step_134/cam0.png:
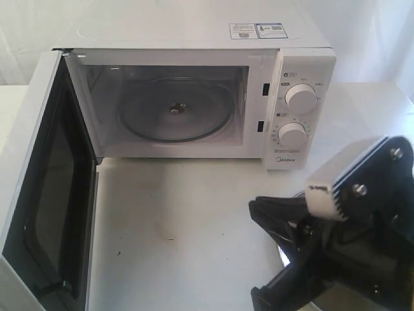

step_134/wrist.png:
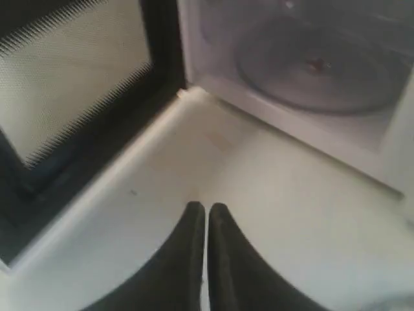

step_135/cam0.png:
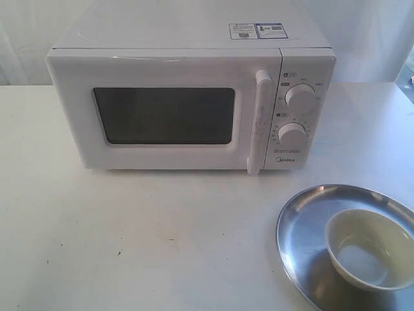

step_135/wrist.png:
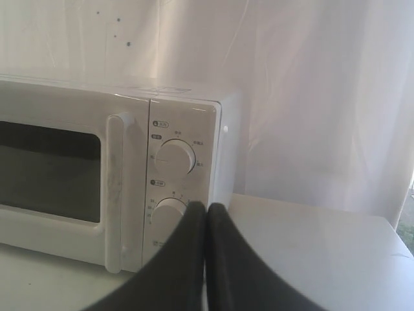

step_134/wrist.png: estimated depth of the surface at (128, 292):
6.3 centimeters
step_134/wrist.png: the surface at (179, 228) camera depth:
9.2 centimeters
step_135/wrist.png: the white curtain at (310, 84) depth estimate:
72.6 centimeters
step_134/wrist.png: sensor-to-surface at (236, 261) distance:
7.8 centimeters
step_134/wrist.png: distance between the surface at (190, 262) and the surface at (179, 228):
1.5 centimeters
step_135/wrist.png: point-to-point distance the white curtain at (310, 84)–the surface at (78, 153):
52.6 centimeters
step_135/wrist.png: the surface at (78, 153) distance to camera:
42.3 centimeters
